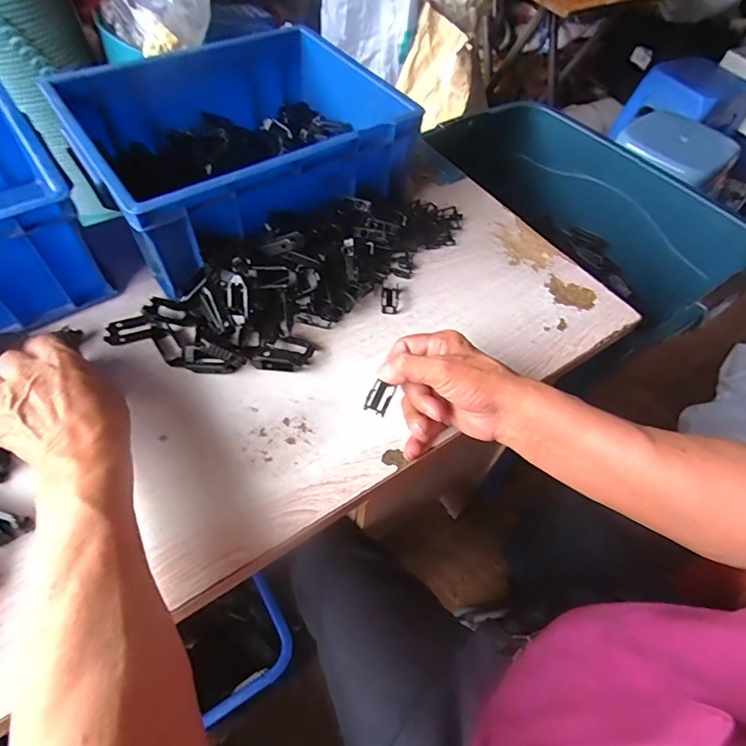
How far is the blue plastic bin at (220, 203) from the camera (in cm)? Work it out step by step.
Opposite edges: (137, 245), (419, 106)
Physical span ≈ 37.6 cm
Span in pixels = sqrt((419 - 137)^2 + (245 - 106)^2) = 314 px
Focal length ≈ 460 px
Distance from the camera = focal length * physical span / span in pixels = 460 * 37.6 / 314 = 55.1 cm
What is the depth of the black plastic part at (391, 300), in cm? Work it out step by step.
Opposite edges: (391, 286), (391, 315)
Physical span ≈ 3.3 cm
Span in pixels = 315 - 286 = 29 px
Distance from the camera = focal length * physical span / span in pixels = 460 * 3.3 / 29 = 52.3 cm
